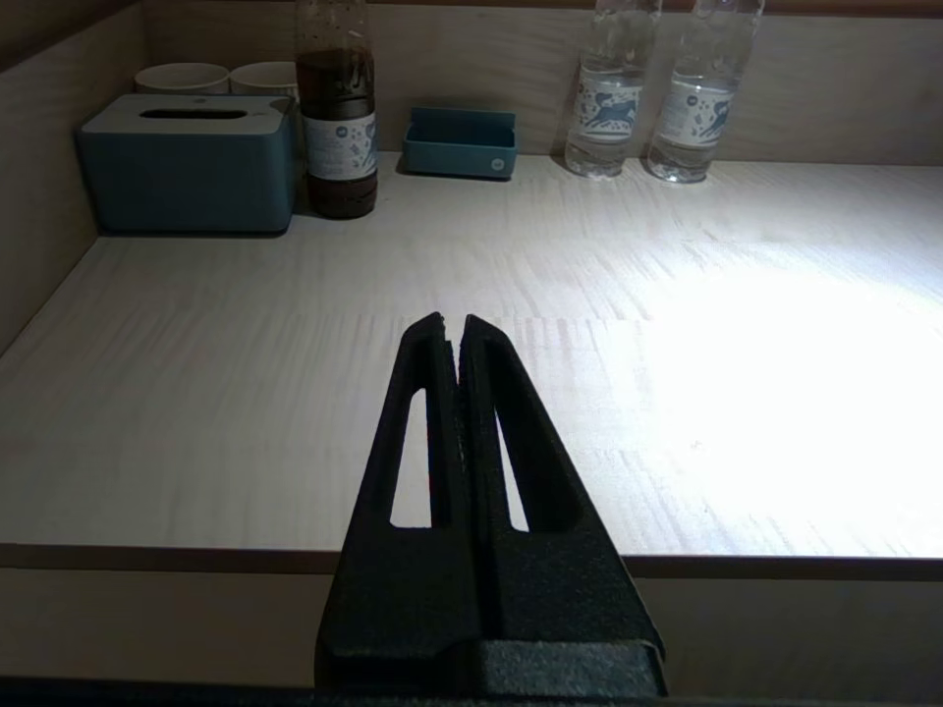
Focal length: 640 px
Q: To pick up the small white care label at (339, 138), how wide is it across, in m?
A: 0.059
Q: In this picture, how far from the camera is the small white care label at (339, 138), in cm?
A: 53.8
